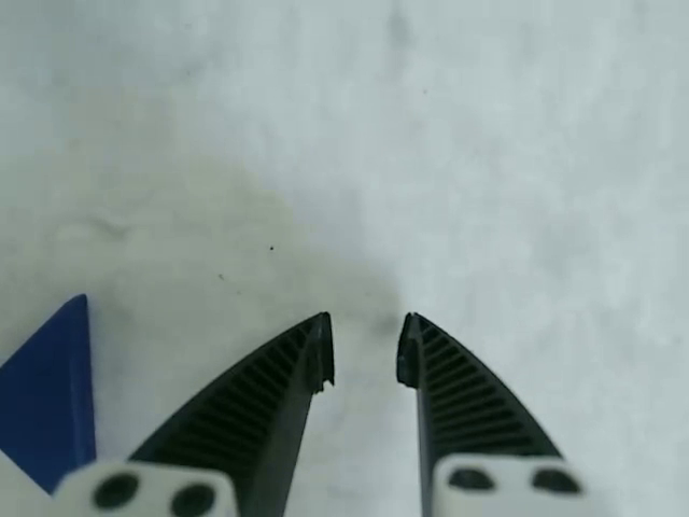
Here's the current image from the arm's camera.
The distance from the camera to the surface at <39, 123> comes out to 12.3 cm.
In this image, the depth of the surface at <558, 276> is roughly 12.7 cm.
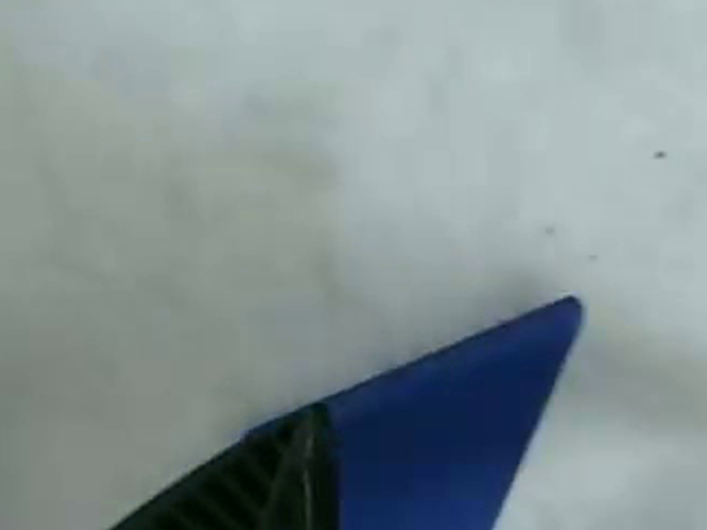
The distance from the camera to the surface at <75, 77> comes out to 12.3 cm.
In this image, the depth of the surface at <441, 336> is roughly 12.6 cm.
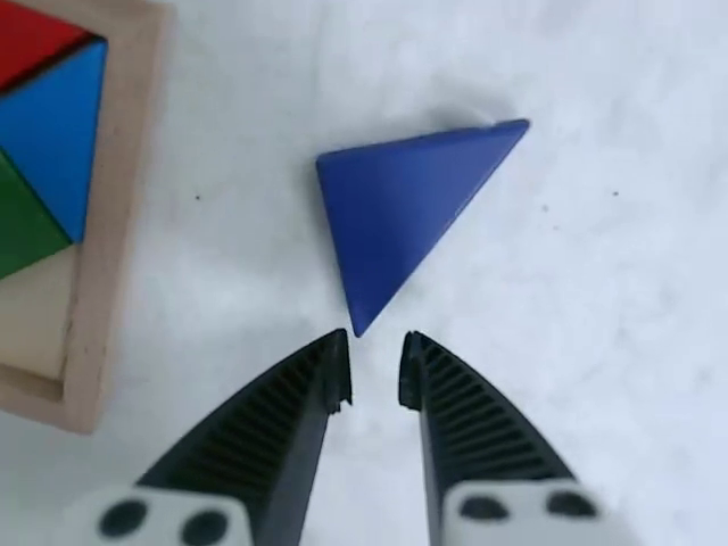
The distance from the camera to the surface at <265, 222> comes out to 12.7 cm.
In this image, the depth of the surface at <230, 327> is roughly 14.1 cm.
